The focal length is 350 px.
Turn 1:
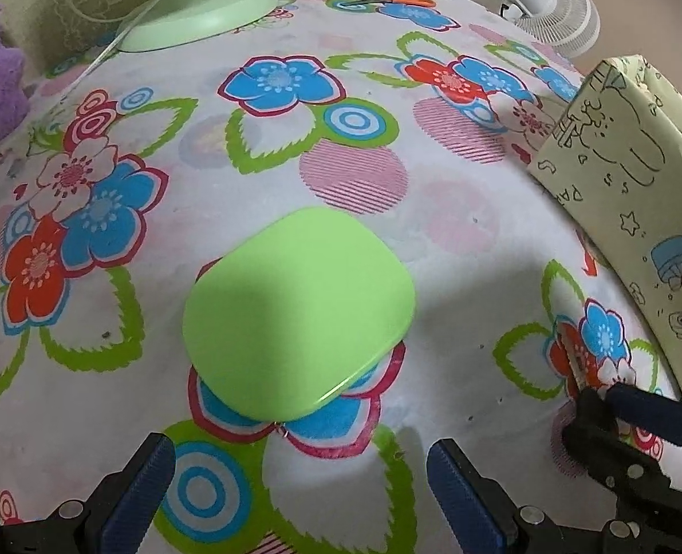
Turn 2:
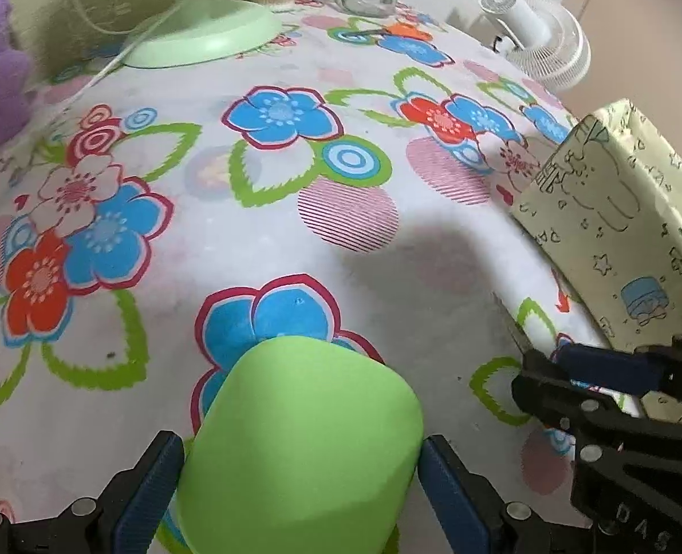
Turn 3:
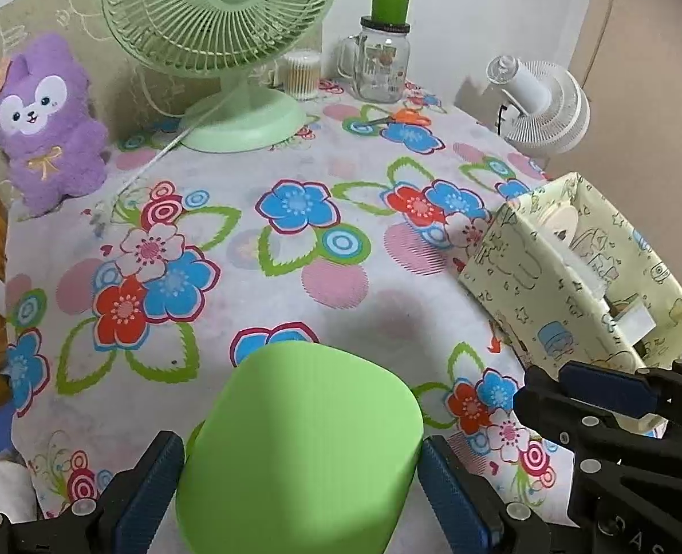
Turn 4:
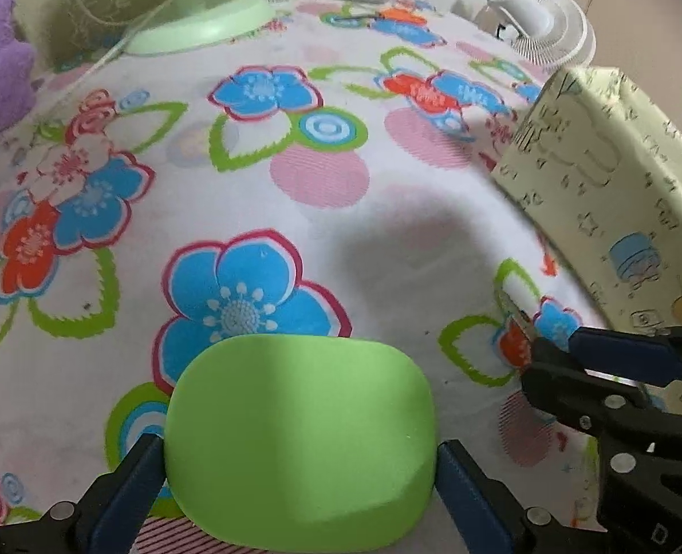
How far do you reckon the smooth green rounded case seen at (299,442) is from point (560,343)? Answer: 153 millimeters or so.
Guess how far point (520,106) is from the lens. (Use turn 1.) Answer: Approximately 233 millimeters.
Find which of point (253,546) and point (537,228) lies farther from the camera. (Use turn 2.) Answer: Point (537,228) sits farther back.
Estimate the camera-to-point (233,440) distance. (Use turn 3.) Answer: Close to 101 millimeters.
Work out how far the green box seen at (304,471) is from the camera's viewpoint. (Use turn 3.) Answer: Estimated at 96 millimeters.
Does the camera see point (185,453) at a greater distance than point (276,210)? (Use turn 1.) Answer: No.
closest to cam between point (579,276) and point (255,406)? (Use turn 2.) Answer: Point (255,406), I think.
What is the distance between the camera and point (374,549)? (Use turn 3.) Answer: Approximately 85 millimeters.
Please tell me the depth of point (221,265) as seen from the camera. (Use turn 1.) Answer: Around 142 millimeters.
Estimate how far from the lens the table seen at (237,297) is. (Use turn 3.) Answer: Maybe 273 millimeters.
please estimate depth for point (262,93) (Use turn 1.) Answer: The camera is 206 millimeters from point (262,93).
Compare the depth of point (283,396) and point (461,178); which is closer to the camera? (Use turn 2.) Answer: I'd say point (283,396).
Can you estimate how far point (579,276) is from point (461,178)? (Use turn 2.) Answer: That's roughly 101 millimeters.
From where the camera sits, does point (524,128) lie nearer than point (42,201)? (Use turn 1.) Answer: No.
